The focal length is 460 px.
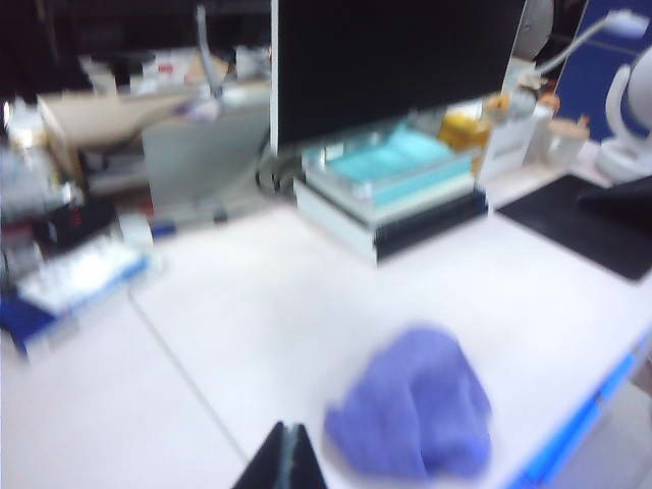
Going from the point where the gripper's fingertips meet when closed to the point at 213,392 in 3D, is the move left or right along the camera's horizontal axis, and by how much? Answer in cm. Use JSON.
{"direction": "left", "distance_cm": 12.2}

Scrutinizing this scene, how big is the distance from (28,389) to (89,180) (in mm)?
337

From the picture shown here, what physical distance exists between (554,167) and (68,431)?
41.98 inches

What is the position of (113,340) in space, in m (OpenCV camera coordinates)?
(-0.262, 0.113, 0.551)

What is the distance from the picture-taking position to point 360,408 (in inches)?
17.47

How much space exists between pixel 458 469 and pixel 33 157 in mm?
773

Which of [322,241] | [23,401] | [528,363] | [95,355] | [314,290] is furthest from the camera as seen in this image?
[322,241]

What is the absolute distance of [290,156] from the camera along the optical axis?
845 mm

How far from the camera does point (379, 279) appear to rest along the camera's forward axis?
0.691 m

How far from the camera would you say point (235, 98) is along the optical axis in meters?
0.835

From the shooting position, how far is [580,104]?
275.0cm

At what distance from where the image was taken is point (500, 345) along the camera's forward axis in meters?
0.602

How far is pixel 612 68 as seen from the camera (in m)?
2.538

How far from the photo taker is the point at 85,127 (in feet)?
2.340

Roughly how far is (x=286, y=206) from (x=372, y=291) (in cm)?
26.4

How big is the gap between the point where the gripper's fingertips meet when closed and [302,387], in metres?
0.442

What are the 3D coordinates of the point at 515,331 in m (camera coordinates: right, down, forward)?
(0.244, 0.116, 0.625)

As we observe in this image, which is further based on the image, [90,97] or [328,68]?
[90,97]

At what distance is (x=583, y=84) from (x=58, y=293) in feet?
9.678

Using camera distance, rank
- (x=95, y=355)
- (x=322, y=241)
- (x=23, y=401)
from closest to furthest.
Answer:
(x=23, y=401)
(x=95, y=355)
(x=322, y=241)

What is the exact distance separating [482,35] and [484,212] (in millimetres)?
301

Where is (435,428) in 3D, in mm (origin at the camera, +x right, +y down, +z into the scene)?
(97, 176, 447)

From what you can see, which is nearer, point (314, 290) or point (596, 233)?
point (314, 290)

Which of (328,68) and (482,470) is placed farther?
(328,68)

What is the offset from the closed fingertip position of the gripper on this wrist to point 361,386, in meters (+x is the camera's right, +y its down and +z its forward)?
(0.035, 0.101, 0.362)

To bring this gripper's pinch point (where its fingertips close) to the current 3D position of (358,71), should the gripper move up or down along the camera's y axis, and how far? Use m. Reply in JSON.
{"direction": "up", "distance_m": 0.271}

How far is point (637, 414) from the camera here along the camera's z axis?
1.490 m
